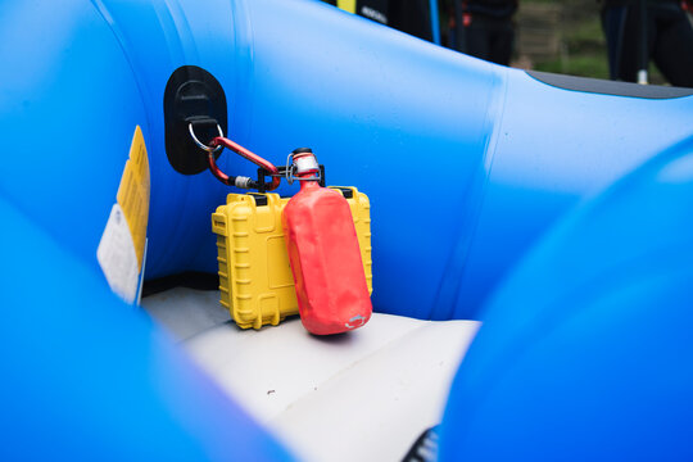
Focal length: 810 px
width of the yellow hard case at pixel (268,256) ... 24.1 cm.
width of the black d-ring plate at pixel (195,109) ... 8.6 cm.
direct distance the black d-ring plate at pixel (195,109)–the yellow hard case at pixel (268,256) ... 22.6 cm.
depth to the black d-ring plate at pixel (195,109) ... 110.9 cm.
